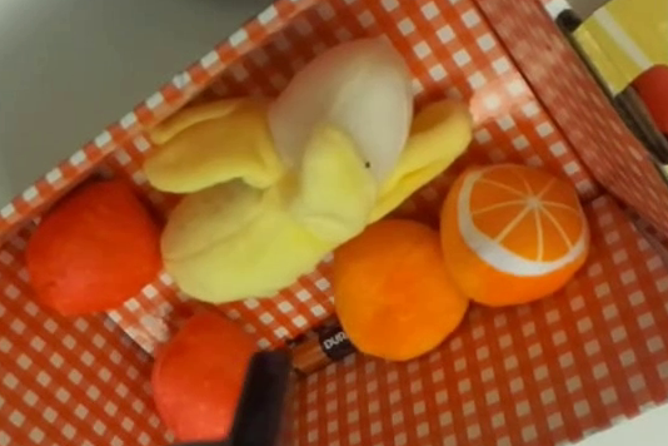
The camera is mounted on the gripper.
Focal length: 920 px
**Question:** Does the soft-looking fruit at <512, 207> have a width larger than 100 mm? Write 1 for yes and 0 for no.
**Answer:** 0

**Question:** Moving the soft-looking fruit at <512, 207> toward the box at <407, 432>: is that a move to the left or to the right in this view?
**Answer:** Left.

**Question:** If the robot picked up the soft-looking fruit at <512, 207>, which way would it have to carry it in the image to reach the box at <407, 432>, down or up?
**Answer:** Down.

